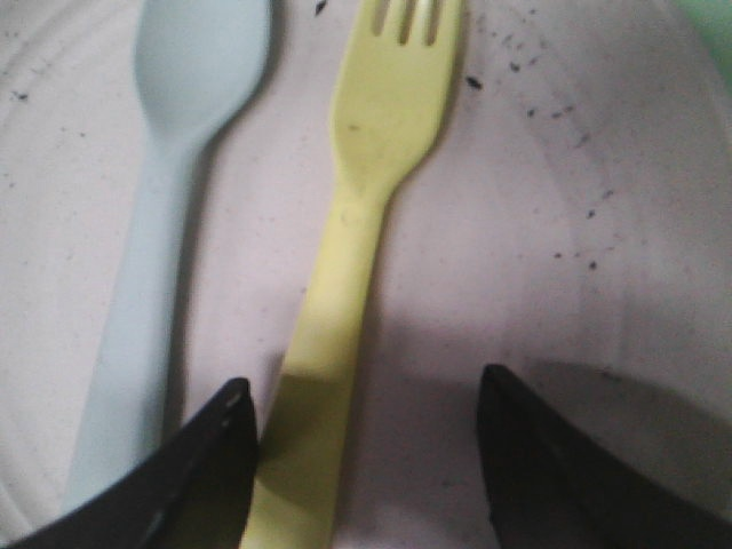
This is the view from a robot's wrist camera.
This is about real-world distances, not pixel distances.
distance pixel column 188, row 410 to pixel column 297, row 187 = 6 centimeters
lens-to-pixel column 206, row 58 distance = 12 centimeters
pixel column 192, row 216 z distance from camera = 13 centimeters
